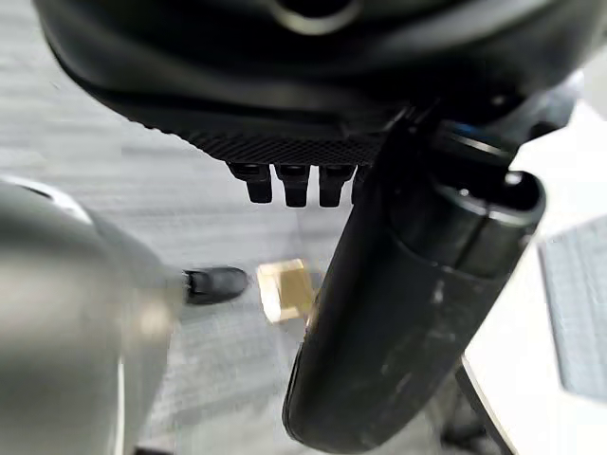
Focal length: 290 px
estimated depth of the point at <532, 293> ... 39.1 centimeters
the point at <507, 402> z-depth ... 31.6 centimeters
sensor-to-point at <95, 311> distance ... 11.4 centimeters
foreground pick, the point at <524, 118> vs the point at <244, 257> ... the point at <524, 118>
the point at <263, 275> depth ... 64.9 centimeters
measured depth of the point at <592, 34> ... 4.1 centimeters
